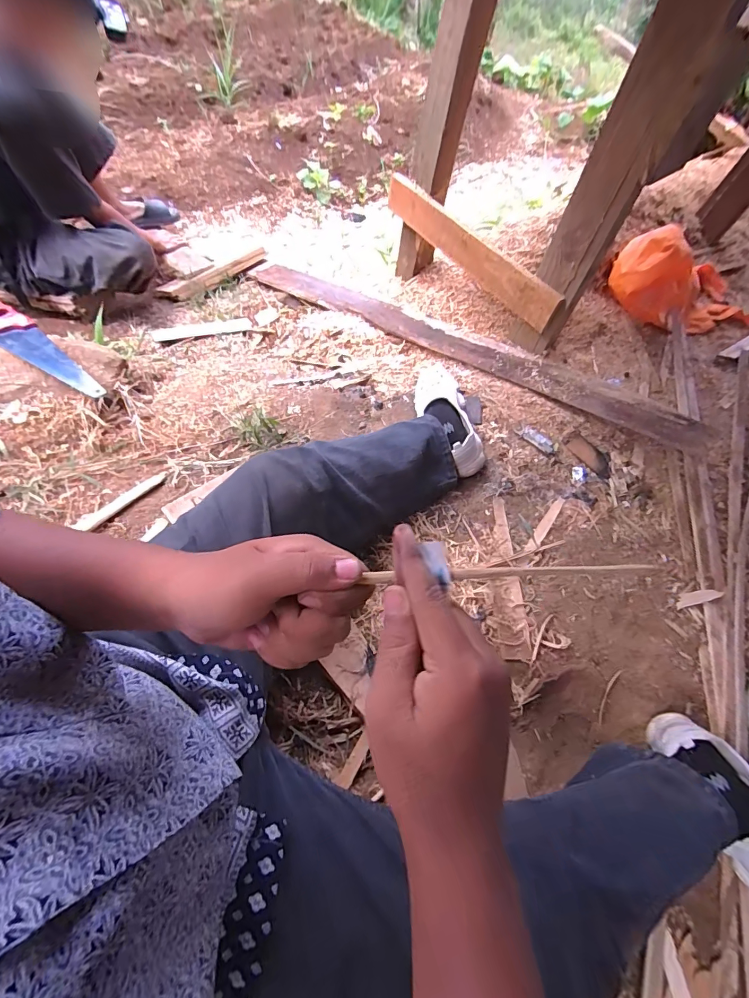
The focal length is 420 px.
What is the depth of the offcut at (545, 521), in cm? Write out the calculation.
Edges: (561, 497), (528, 552)
Actual size ~ 13.0 cm
Size in pixels = sqrt((561 - 528)**2 + (552 - 497)**2) = 64 px
Distance = focal length * actual size / size in pixels = 420 * 13.0 / 64 = 85.3 cm
